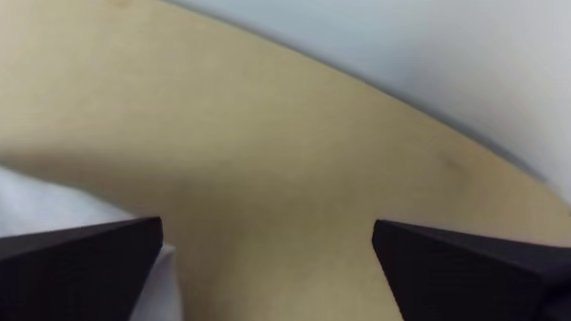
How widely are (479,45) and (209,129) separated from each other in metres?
0.234

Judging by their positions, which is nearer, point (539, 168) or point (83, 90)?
point (83, 90)

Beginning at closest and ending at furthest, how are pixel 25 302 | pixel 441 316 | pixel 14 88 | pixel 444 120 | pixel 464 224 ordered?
pixel 25 302 < pixel 441 316 < pixel 14 88 < pixel 464 224 < pixel 444 120

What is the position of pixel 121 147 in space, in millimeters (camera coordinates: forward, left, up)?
(168, 88, 6)

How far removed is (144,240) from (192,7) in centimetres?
22.3

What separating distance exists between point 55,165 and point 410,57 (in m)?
0.280

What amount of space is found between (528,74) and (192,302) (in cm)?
33.9

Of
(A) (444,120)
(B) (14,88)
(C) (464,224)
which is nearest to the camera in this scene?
(B) (14,88)

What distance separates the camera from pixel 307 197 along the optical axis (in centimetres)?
20.3

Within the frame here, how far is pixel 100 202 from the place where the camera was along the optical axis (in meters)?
0.151

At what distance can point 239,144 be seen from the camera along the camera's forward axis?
0.650ft

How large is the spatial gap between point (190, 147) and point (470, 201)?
234 millimetres

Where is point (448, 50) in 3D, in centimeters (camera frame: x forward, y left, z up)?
(26.0, -14.3, 9.3)

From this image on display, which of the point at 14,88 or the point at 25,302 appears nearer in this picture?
the point at 25,302

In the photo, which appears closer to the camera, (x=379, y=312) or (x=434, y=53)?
(x=379, y=312)

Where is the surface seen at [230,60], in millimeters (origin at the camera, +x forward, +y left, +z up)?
(219, 37, 67)

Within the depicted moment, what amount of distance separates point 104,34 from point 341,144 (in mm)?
177

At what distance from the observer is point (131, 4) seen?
0.674ft

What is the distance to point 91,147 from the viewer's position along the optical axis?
161mm

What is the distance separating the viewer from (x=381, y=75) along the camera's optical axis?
300 millimetres

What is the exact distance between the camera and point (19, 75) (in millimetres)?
153

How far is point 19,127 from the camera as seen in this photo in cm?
14.5

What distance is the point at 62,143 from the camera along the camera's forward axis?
0.154m
